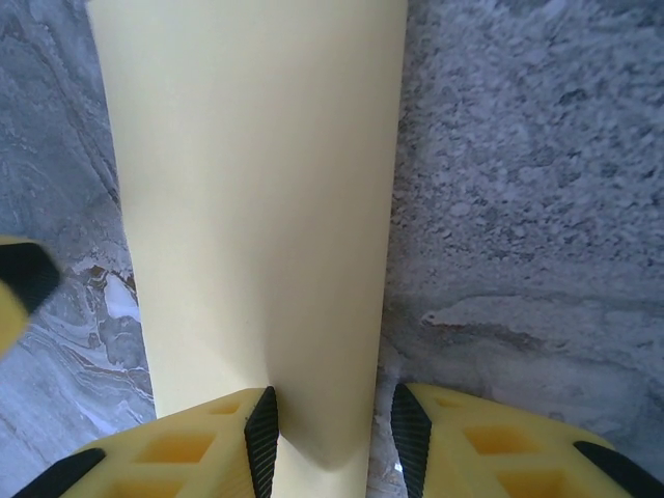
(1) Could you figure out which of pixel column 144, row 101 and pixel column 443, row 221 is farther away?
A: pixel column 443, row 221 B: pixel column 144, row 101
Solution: B
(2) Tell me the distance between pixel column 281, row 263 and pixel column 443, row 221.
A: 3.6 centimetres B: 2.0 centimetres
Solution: A
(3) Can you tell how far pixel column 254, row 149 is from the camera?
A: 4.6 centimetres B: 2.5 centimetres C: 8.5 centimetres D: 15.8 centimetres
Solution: C
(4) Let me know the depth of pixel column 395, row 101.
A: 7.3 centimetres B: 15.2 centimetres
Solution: A
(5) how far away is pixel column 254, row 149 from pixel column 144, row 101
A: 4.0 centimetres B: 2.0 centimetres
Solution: A
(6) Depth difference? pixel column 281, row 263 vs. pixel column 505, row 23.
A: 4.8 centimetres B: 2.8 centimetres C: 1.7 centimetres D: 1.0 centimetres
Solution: B
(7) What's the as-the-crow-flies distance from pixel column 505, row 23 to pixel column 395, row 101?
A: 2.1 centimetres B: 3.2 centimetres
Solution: A
